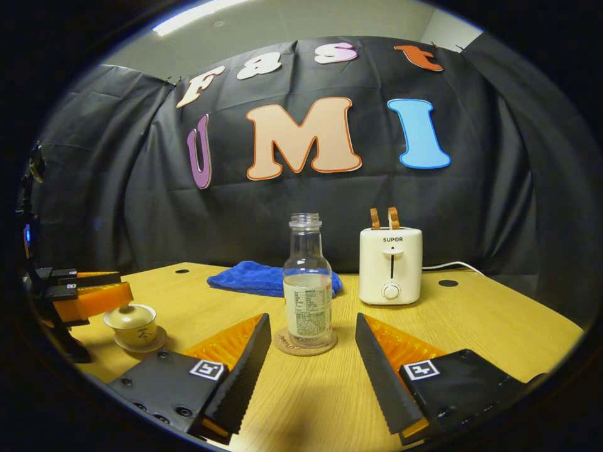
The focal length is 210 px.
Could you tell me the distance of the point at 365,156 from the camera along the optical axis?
562 mm

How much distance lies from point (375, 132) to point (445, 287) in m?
0.55

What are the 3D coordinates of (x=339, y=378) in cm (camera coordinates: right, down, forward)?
(3.9, 19.8, 16.3)

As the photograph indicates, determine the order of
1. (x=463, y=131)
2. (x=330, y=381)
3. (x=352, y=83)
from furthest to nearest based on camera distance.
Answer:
(x=352, y=83) > (x=463, y=131) > (x=330, y=381)

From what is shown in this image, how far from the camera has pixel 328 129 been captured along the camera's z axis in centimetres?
58.2

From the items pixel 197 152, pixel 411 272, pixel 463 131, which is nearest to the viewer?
pixel 411 272

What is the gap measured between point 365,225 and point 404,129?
1.250ft

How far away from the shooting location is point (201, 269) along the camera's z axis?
0.71 meters

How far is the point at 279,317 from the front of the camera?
1.129 feet

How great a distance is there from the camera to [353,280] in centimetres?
55.8

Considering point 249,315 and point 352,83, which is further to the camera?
point 352,83

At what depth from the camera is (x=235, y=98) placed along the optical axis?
67.7cm

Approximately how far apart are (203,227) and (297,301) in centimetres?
68.3

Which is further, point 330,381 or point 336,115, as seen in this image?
point 336,115

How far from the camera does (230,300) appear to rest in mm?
428

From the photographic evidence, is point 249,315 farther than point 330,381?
Yes

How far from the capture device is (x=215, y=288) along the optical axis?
50.7cm

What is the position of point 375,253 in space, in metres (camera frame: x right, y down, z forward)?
(0.138, 0.059, 0.354)

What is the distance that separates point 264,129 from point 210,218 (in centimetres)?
44.2

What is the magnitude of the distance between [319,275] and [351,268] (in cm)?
42.7

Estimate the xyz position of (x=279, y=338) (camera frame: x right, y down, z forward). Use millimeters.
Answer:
(-36, 192, 260)

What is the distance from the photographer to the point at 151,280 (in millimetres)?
523

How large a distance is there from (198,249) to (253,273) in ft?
1.22
